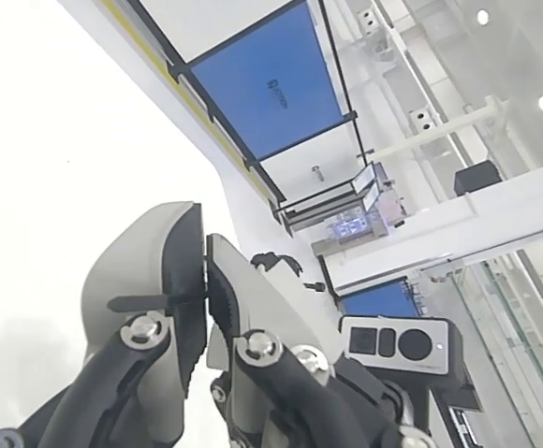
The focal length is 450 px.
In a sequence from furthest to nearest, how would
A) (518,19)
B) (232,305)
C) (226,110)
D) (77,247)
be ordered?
(518,19)
(226,110)
(77,247)
(232,305)

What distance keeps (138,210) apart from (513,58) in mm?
5069

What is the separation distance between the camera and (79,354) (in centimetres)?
27.5

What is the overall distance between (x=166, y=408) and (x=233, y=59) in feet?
9.096

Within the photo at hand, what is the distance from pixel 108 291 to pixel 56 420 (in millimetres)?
42

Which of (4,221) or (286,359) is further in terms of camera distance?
(4,221)

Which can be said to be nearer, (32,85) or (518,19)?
(32,85)

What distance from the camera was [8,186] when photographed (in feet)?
0.880

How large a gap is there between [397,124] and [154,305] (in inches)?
200.79

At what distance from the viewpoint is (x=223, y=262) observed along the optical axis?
0.119 meters

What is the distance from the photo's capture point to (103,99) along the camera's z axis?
0.453 metres

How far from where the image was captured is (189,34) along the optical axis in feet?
8.099

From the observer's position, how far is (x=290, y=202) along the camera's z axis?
12.494ft

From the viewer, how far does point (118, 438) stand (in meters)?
0.077

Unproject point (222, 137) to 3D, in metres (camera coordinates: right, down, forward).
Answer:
(-0.378, -0.644, 3.144)

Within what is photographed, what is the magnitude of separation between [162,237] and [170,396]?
42 millimetres

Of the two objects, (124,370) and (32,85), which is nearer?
(124,370)

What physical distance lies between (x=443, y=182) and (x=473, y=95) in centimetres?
105.1

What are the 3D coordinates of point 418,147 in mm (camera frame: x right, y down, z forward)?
(1541, -818, 4832)

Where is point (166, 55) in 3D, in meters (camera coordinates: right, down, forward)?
(-0.659, -1.047, 2.557)

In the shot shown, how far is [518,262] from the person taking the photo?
4575 millimetres

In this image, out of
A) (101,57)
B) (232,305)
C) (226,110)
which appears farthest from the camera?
(226,110)

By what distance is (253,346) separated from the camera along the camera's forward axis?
8.9 centimetres
